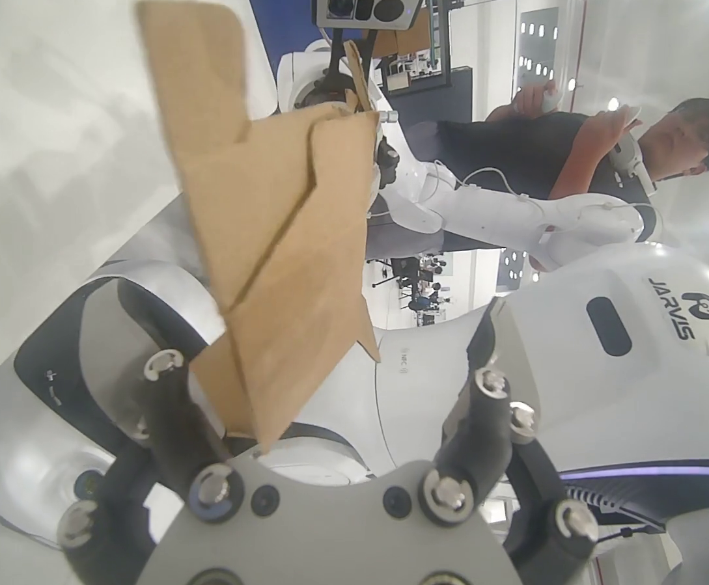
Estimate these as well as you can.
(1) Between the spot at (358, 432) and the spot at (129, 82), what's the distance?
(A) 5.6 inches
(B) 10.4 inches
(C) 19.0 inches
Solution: C
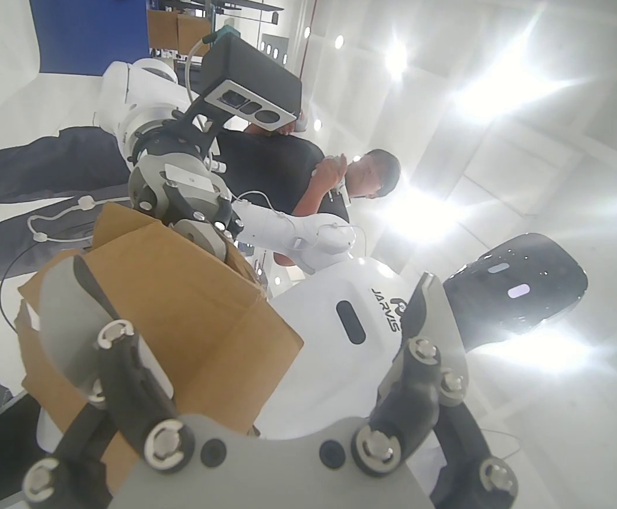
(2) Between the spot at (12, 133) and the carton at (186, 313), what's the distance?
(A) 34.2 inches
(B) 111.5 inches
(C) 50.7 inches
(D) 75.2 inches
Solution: D
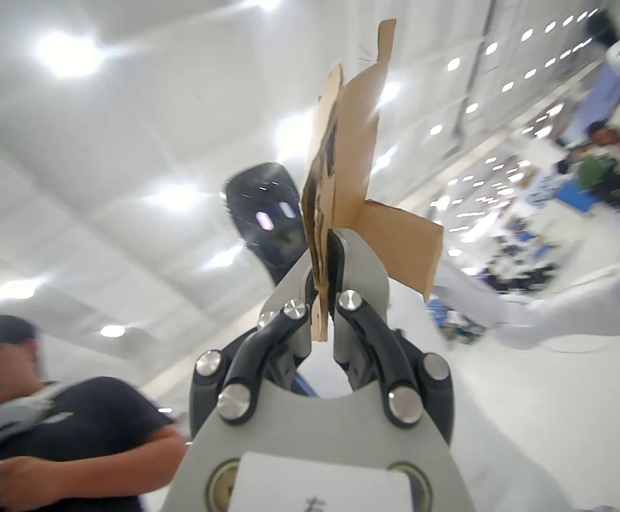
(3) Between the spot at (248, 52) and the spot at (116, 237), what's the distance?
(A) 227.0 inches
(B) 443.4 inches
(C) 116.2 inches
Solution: C
